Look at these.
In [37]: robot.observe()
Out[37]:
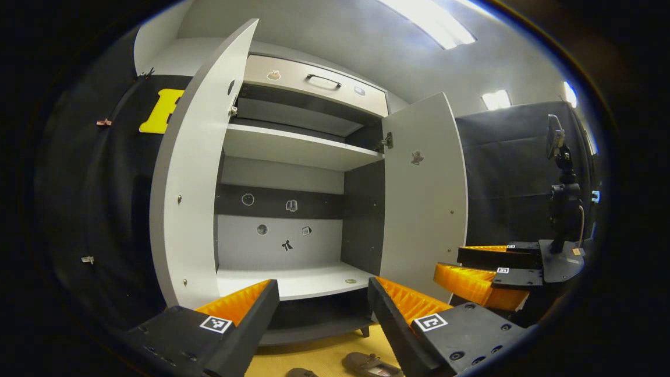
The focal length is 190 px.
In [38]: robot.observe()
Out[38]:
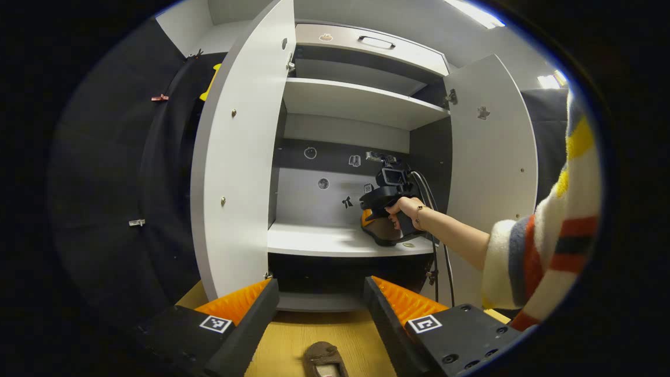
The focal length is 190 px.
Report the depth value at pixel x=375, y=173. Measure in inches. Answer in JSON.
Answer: {"estimate_in": 27}
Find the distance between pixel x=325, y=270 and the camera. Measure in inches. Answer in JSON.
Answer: {"estimate_in": 24}
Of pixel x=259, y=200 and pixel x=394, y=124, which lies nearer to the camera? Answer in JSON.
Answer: {"estimate": "pixel x=259, y=200"}
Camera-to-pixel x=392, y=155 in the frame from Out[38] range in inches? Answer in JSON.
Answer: {"estimate_in": 27}
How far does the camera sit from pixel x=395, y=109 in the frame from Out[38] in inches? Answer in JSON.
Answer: {"estimate_in": 20}
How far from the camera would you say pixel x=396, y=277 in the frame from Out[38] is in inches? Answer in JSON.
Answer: {"estimate_in": 23}
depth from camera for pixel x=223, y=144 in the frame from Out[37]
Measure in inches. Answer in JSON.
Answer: {"estimate_in": 18}
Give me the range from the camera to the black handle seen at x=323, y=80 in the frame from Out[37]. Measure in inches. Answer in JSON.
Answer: {"estimate_in": 20}
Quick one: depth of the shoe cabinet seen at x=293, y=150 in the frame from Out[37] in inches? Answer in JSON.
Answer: {"estimate_in": 21}
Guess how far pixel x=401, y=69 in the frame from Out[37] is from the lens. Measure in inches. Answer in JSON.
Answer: {"estimate_in": 66}
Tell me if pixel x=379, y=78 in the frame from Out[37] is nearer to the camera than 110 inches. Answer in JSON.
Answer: {"estimate": true}
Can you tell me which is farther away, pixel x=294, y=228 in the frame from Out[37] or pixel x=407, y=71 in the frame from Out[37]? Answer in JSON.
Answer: {"estimate": "pixel x=407, y=71 in the frame from Out[37]"}
